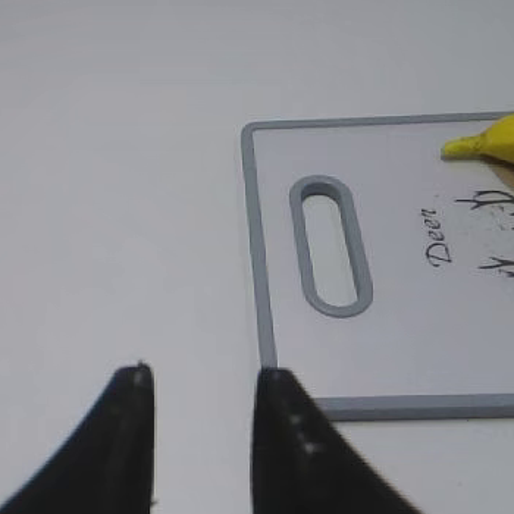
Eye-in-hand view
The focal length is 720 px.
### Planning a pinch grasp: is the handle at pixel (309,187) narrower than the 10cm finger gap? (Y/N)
Y.

